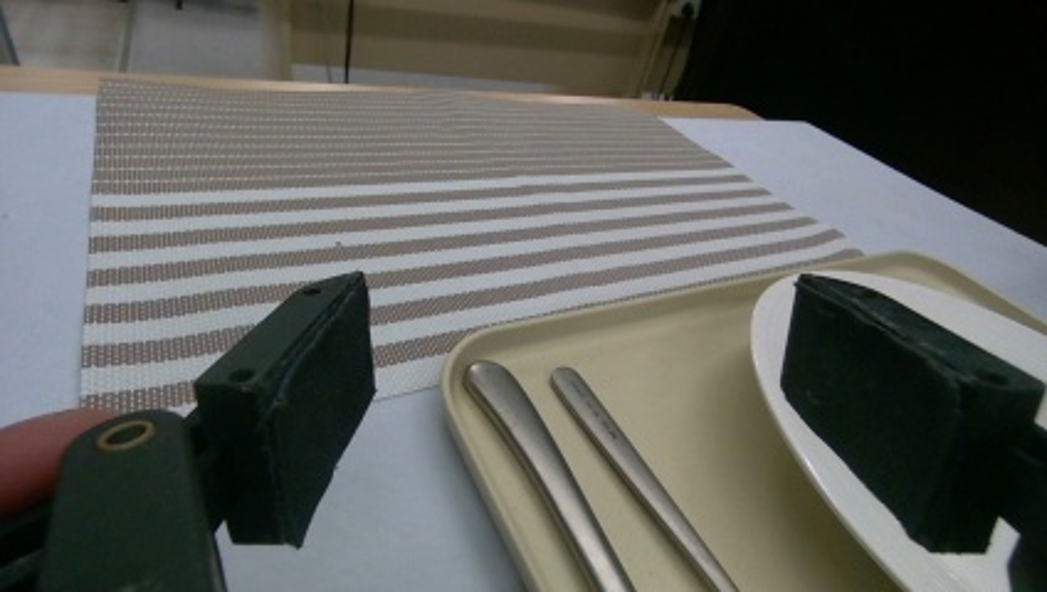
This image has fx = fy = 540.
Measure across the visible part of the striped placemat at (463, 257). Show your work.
True span ~ 36.8 cm
Endpoints: (91, 245), (789, 268)
Apparent span = sqrt((789 - 91)**2 + (268 - 245)**2) = 698 px
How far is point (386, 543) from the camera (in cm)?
15.3
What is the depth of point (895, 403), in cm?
7.7
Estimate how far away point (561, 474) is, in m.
0.172
